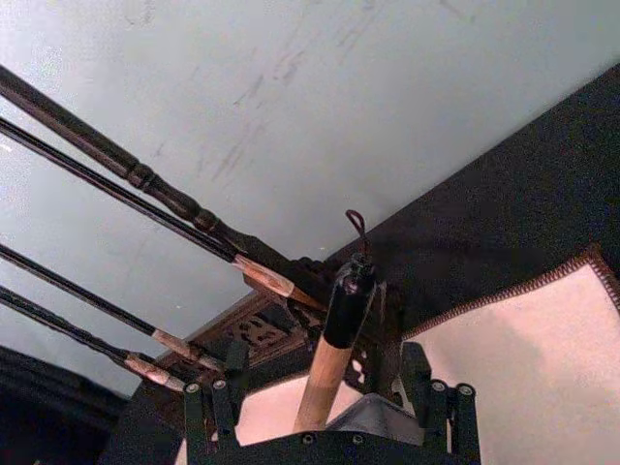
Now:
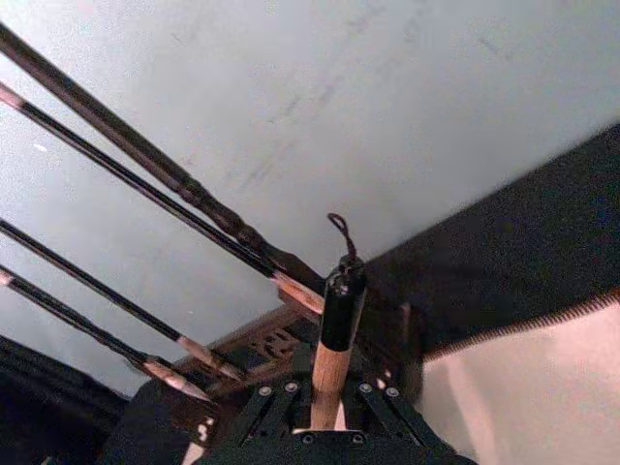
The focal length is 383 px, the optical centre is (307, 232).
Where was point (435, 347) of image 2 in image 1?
[413, 325]
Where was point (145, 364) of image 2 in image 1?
[126, 361]
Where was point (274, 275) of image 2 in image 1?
[235, 259]
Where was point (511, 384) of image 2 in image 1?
[487, 356]
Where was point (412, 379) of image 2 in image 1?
[391, 360]
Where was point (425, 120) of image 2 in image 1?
[394, 92]
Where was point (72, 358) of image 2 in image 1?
[66, 361]
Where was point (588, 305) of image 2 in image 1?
[560, 270]
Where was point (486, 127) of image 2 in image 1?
[457, 96]
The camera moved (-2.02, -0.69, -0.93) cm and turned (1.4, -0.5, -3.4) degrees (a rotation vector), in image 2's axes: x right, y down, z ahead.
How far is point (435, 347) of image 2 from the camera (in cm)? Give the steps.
Match in image 1: (413, 325)
Lens distortion: small
Corrected for the turn = (413, 325) rotated by (-1.4, 0.5, 3.4) degrees = (411, 341)
Parallax in x = 411 - 435 = -24 px
Pixels from centre = 411 - 307 = 104 px
Depth = (focal length * move right - pixels from centre * move ahead) / parallax = (383 * (-2.02) - 104 * (-0.93)) / (-24) = (-773.66 - (-96.72)) / (-24) = -676.94 / (-24) = 28.2 cm
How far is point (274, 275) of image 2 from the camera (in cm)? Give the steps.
Match in image 1: (235, 259)
Lens distortion: small
Corrected for the turn = (235, 259) rotated by (-1.4, 0.5, 3.4) degrees = (237, 264)
Parallax in x = 237 - 274 = -37 px
Pixels from centre = 237 - 307 = -70 px
Depth = (focal length * move right - pixels from centre * move ahead) / parallax = (383 * (-2.02) - (-70) * (-0.93)) / (-37) = (-773.66 - 65.1) / (-37) = -838.76 / (-37) = 22.7 cm
